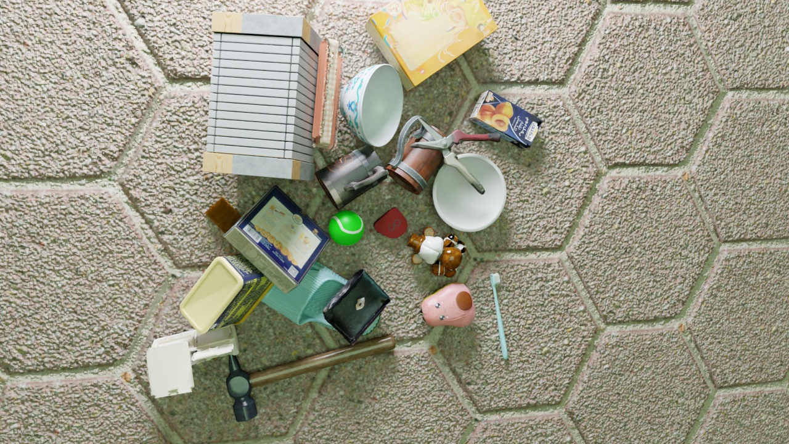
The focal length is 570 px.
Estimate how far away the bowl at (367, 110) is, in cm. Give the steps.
Edge pixels: (374, 64), (375, 147)
Actual size: about 14.7 cm
Size in the image = sqrt((375 - 374)^2 + (147 - 64)^2) = 83 px
Distance from the camera = focal length * actual size / size in the image = 570 * 14.7 / 83 = 101.0 cm
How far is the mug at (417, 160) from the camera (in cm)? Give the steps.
Edge pixels: (434, 127), (396, 182)
Actual size: about 12.4 cm
Size in the image = sqrt((434 - 396)^2 + (182 - 127)^2) = 67 px
Distance from the camera = focal length * actual size / size in the image = 570 * 12.4 / 67 = 105.5 cm
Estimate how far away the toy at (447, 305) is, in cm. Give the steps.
Edge pixels: (420, 306), (474, 306)
Actual size: about 10.6 cm
Size in the image = 474 - 420 = 54 px
Distance from the camera = focal length * actual size / size in the image = 570 * 10.6 / 54 = 111.9 cm
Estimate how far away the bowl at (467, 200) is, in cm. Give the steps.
Edge pixels: (469, 153), (469, 232)
Actual size: about 15.3 cm
Size in the image = 232 - 153 = 79 px
Distance from the camera = focal length * actual size / size in the image = 570 * 15.3 / 79 = 110.4 cm
